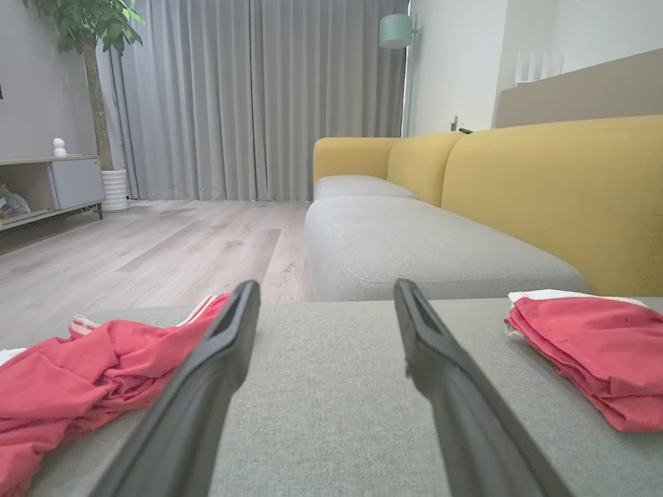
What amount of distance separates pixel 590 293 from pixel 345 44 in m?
3.43

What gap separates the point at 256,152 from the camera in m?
3.61

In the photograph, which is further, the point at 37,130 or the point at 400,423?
the point at 37,130

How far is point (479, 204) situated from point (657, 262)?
69.7cm

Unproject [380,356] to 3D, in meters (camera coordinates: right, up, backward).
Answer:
(0.049, -0.108, -0.332)

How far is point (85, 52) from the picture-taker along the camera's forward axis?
8.679 ft

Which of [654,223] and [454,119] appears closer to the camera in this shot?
[654,223]

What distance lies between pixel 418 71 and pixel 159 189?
2.85m

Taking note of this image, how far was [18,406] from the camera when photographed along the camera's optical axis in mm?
202

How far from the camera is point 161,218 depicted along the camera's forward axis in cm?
271.0

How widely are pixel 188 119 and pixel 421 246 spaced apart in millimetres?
3419

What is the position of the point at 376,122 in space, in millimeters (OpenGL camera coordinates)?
(469, 1328, -3626)

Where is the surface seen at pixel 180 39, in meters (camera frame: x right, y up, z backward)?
(-1.463, 2.030, -3.274)

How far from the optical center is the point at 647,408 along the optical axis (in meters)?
0.23

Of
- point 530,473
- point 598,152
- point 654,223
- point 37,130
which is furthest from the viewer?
point 37,130

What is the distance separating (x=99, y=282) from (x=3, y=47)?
6.284 ft

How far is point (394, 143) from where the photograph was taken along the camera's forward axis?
280.1 centimetres

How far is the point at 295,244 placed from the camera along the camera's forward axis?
2.09m

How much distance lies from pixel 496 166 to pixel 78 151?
3173 millimetres

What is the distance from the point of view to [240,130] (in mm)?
3537

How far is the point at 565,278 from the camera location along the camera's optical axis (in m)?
0.73

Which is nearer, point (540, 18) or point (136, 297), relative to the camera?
point (136, 297)

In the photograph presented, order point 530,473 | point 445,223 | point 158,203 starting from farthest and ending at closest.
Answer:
point 158,203
point 445,223
point 530,473
